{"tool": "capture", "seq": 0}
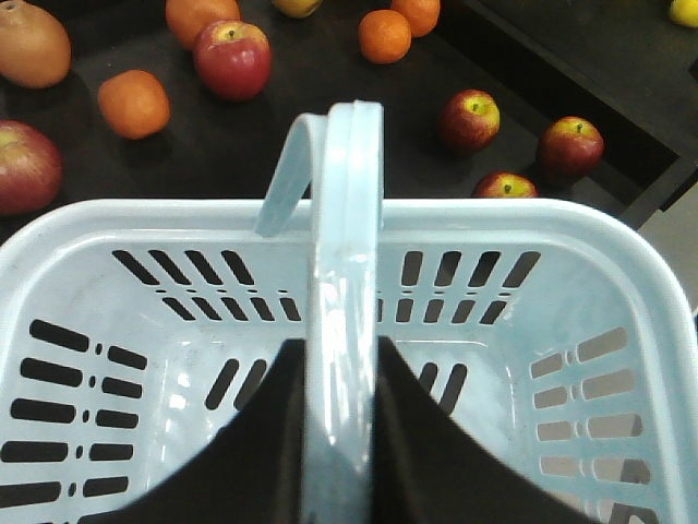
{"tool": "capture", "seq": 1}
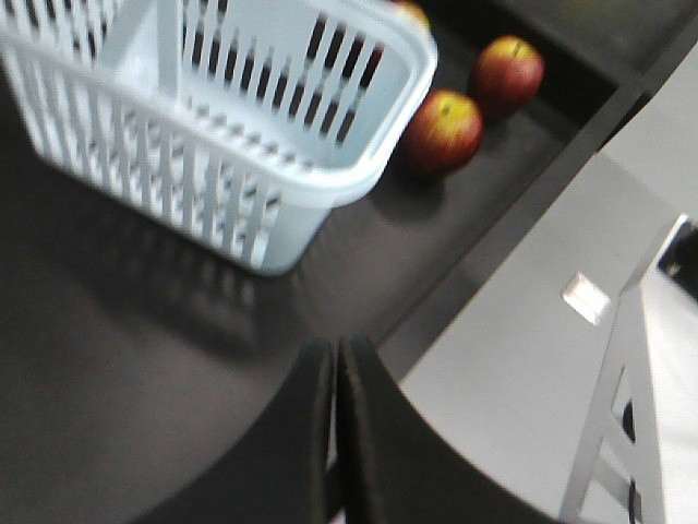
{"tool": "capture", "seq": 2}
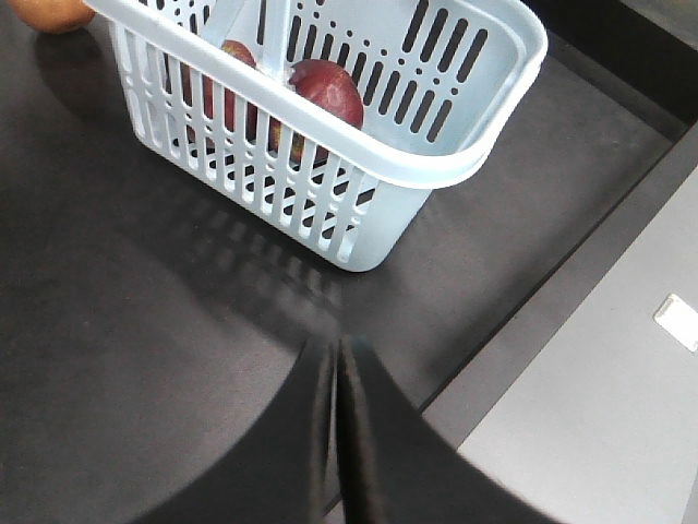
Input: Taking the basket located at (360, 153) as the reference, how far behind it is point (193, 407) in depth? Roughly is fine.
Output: about 5 centimeters
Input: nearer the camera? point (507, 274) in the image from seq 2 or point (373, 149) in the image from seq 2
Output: point (373, 149) in the image from seq 2
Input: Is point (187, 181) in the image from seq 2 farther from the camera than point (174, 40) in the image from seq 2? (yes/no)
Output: yes
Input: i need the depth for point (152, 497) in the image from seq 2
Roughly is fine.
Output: about 29 centimeters
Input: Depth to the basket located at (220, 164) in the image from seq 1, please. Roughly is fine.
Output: about 32 centimeters
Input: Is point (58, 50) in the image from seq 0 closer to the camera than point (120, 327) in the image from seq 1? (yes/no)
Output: no
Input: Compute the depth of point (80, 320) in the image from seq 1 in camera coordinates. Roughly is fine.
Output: about 35 centimeters
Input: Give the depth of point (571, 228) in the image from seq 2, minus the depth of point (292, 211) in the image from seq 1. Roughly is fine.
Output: 14 centimeters
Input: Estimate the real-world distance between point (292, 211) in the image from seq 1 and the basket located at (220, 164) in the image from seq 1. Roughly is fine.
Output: about 5 centimeters
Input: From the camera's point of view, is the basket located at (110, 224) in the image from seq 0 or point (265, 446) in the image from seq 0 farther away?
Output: the basket located at (110, 224) in the image from seq 0
